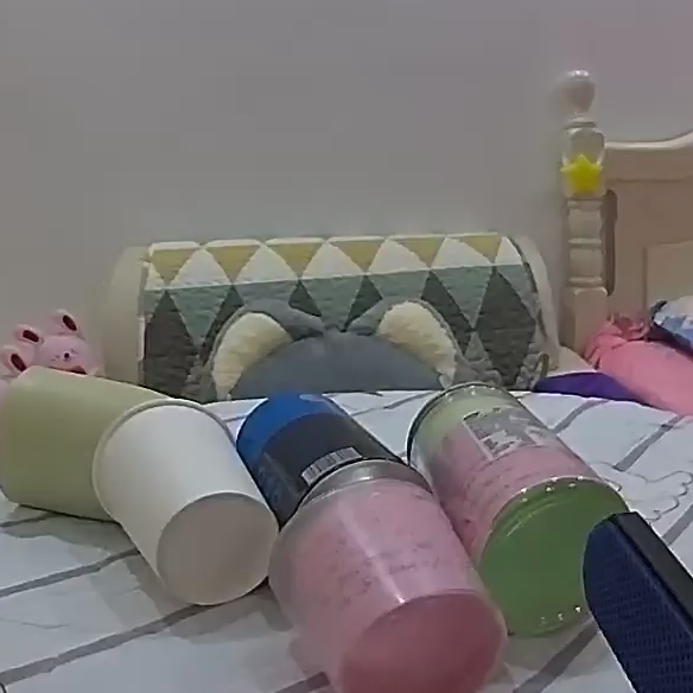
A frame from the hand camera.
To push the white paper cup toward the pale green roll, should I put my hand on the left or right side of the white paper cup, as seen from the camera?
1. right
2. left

1. right

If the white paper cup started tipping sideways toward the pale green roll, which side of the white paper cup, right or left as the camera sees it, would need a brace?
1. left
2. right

1. left

